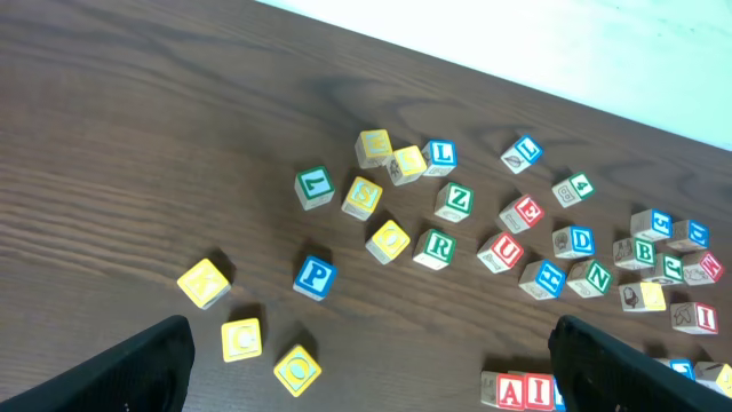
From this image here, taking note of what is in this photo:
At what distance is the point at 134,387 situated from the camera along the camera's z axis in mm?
76

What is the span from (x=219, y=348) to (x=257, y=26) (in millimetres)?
362

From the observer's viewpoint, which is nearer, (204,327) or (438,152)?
(204,327)

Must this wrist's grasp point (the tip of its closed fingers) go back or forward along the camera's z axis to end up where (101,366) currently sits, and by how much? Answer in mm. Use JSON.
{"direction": "back", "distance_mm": 28}

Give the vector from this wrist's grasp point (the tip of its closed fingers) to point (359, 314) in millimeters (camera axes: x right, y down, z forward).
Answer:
(-8, 72, 270)

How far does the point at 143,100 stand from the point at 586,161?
21.57 inches

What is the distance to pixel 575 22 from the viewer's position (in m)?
0.42

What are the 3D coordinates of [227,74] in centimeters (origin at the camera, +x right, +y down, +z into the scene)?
(-15.9, -14.7, 41.5)

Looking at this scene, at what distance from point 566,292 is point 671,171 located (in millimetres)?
288

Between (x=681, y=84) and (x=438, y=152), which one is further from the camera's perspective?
(x=681, y=84)

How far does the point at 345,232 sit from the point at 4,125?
334 millimetres

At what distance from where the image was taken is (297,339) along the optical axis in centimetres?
34.4

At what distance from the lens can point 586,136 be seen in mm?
522

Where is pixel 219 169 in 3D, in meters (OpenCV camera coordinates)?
(-0.152, -0.037, 0.377)

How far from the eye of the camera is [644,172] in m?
0.53

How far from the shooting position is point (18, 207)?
322 mm

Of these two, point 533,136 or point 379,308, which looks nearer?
point 379,308

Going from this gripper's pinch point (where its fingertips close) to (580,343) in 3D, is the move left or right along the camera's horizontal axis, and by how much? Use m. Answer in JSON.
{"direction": "right", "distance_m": 0.047}

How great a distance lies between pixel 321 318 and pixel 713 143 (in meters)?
0.67

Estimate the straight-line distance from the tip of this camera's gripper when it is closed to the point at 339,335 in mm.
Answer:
275

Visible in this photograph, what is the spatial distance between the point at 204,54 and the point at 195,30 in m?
0.03

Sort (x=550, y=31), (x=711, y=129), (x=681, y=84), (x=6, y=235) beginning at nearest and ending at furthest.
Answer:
(x=6, y=235)
(x=550, y=31)
(x=681, y=84)
(x=711, y=129)

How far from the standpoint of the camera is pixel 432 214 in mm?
420

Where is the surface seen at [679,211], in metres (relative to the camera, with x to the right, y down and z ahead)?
(0.441, 0.007, 0.521)

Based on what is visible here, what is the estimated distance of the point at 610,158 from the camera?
0.52 m

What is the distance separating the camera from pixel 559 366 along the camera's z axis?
8.9 cm

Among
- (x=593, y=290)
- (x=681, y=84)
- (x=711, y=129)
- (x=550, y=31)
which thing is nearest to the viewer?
(x=593, y=290)
